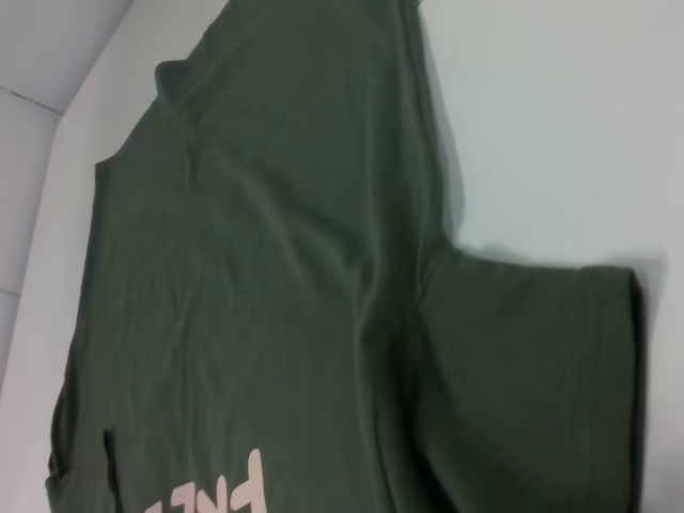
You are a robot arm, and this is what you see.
Okay, the surface at x=496, y=431 versus the surface at x=119, y=327: which one's closer to the camera?
The surface at x=496, y=431 is closest.
Does the surface at x=47, y=152 fall at a range of less than 270 centimeters from the camera? Answer yes or no.
Yes.
What's the depth to the surface at x=643, y=485? Report lengths in centimeters.
Looks like 20.2 centimeters.
What is the depth value of the surface at x=181, y=26? Report lengths in centimeters.
I'd estimate 78.1 centimeters.
What's the straight distance from the surface at x=496, y=431 over to the surface at x=284, y=493? Report lengths in centimeters.
That's roughly 14.0 centimeters.
How far away from the viewer does the surface at x=284, y=493 sit? Report lengths in centimeters.
The surface at x=284, y=493 sits about 33.8 centimeters away.
Estimate the camera's range to the surface at x=199, y=138. Report lengths in centimeters.
60.8 centimeters from the camera.
